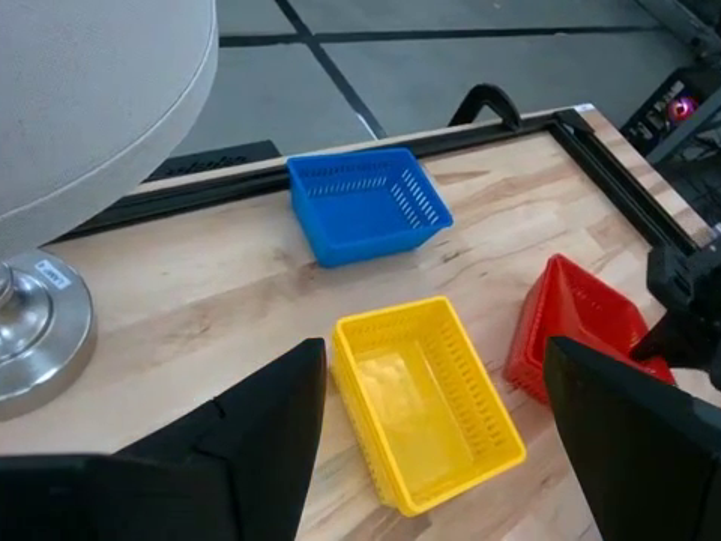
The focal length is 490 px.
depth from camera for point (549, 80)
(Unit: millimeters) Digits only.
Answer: 2984
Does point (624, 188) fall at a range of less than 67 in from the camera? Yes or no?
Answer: Yes.
